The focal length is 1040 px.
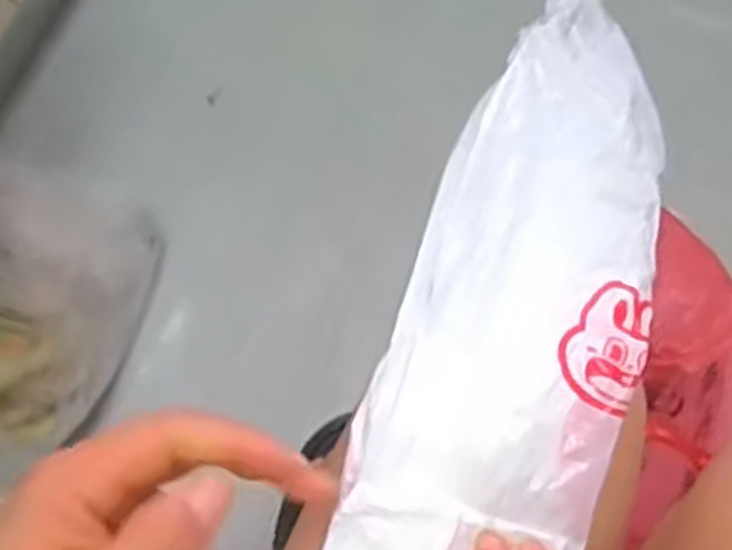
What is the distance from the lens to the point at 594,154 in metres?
0.476

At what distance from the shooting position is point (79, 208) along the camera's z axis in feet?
2.905

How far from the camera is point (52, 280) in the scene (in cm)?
83.5

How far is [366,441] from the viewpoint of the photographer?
42.4 cm

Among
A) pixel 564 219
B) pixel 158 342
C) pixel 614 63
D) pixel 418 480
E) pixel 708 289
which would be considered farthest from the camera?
pixel 158 342

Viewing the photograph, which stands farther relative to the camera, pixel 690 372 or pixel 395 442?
pixel 690 372

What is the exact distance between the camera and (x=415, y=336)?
42.7 cm

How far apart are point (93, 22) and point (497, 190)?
2.281ft

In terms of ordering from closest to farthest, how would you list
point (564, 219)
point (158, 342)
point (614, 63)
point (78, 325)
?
point (564, 219) → point (614, 63) → point (78, 325) → point (158, 342)

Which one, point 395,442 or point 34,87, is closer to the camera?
point 395,442

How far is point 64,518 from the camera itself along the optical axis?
0.341 metres

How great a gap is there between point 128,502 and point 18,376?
513 mm

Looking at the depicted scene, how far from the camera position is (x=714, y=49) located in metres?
1.028

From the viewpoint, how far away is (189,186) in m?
1.024

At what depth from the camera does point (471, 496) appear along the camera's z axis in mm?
419

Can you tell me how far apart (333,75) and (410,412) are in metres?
0.658

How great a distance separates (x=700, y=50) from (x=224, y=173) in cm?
48.8

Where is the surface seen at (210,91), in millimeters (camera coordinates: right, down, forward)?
(-148, -176, 1029)

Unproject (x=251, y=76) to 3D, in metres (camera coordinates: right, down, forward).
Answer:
(-0.110, -0.192, 1.034)

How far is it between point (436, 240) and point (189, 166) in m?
0.619

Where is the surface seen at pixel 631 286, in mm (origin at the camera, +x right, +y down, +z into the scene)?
(117, 5, 451)

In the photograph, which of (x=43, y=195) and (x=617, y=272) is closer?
(x=617, y=272)

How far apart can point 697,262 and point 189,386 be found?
49.4cm
